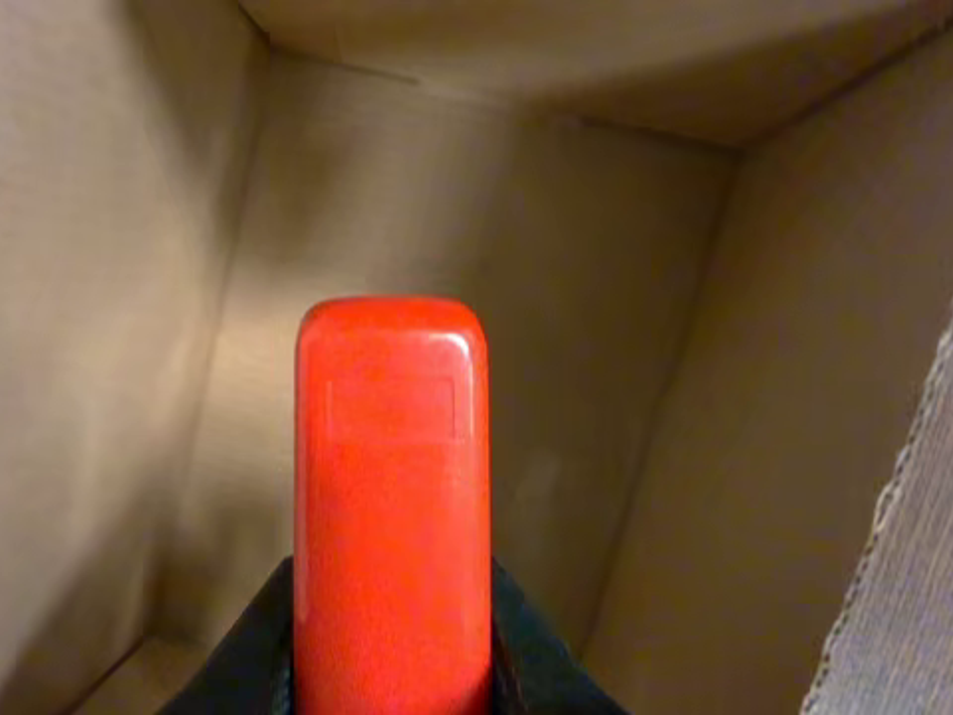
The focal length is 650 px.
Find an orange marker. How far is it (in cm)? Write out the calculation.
Position in the image: (390, 350)
Edges: (296, 506), (489, 506)
Span in the image = 489 - 296 = 193 px
True span: about 2.0 cm
Distance from the camera = focal length * true span / span in the image = 650 * 2.0 / 193 = 6.7 cm
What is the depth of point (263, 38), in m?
0.174
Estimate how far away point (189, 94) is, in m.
0.148
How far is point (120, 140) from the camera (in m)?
0.129
